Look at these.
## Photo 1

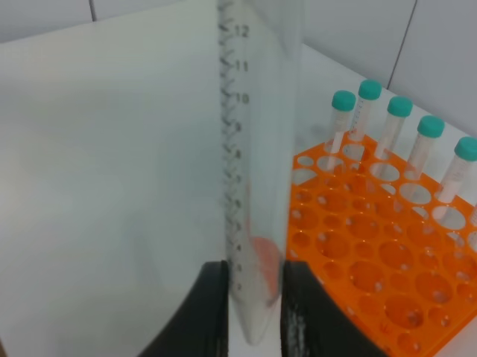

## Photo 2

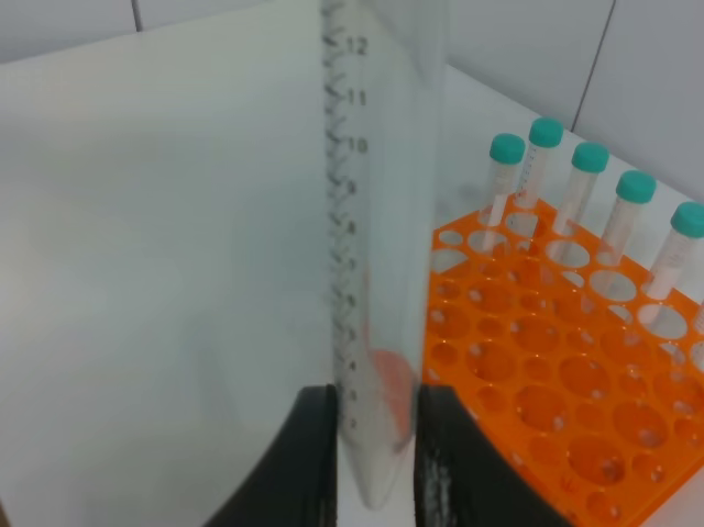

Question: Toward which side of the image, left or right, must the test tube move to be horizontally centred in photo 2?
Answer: left

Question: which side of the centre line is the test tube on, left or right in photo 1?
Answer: right

